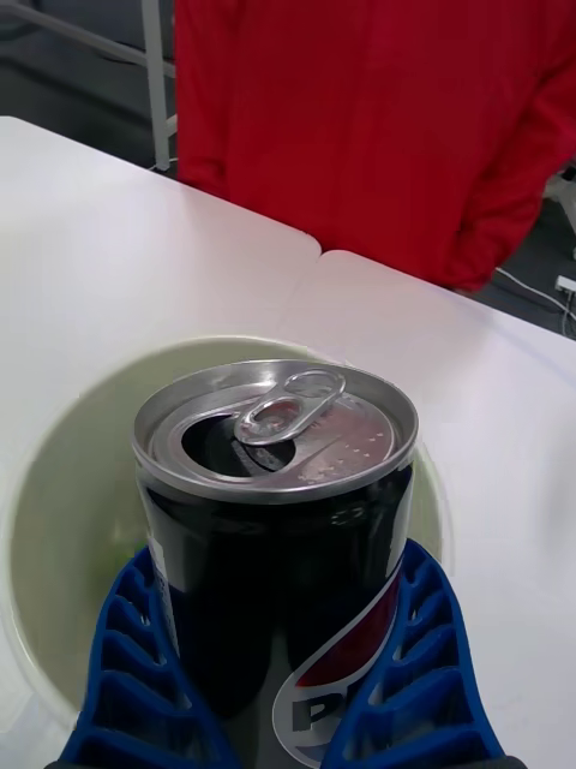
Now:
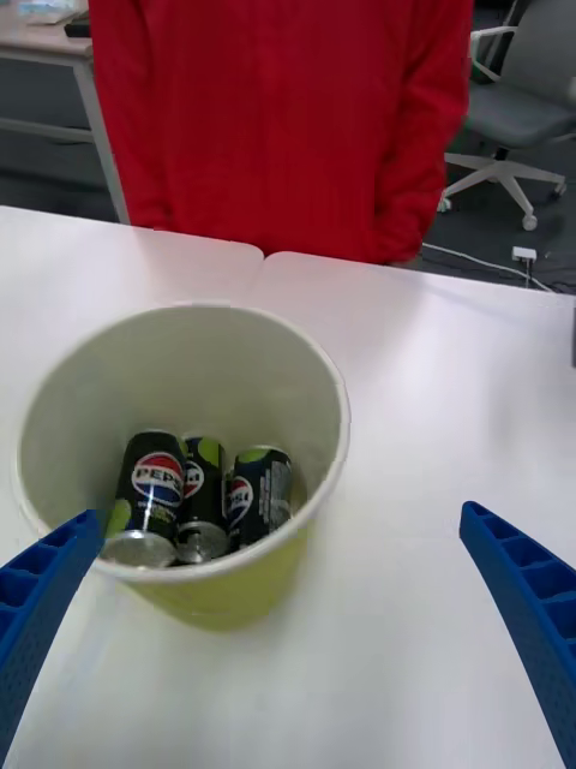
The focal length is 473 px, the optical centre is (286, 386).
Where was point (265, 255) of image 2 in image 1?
[323, 250]
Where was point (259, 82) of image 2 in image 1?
[366, 54]
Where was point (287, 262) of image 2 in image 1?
[345, 264]
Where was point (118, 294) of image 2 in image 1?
[152, 263]
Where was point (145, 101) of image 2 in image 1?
[227, 46]
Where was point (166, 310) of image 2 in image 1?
[226, 342]
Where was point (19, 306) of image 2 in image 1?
[39, 254]
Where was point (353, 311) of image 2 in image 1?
[409, 340]
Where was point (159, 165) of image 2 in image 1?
[225, 123]
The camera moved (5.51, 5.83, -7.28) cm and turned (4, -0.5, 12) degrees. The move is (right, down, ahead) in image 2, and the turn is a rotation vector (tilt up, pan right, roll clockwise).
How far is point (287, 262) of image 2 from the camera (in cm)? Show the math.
Match in image 1: (345, 264)
Lens distortion: small
Corrected for the turn = (345, 264) rotated by (-4, 0.5, -12) degrees = (325, 289)
Disparity in x = 325 − 287 = 38 px
Pixels from centre = 325 − 286 = 39 px
Depth = (focal length × move right − pixels from centre × move ahead) / disparity = (473 × 5.51 − 39 × (-7.28)) / 38 = (2606.23 − (-283.92)) / 38 = 2890.15 / 38 = 76.1 cm
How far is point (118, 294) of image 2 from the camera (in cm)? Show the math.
Match in image 1: (152, 263)
Lens distortion: small
Corrected for the turn = (152, 263) rotated by (-4, 0.5, -12) degrees = (139, 327)
Disparity in y = 327 − 294 = 33 px
Pixels from centre = 327 − 386 = -59 px
Depth = (focal length × move down − pixels from centre × move ahead) / disparity = (473 × 5.83 − (-59) × (-7.28)) / 33 = (2757.59 − 429.52) / 33 = 2328.07 / 33 = 70.5 cm
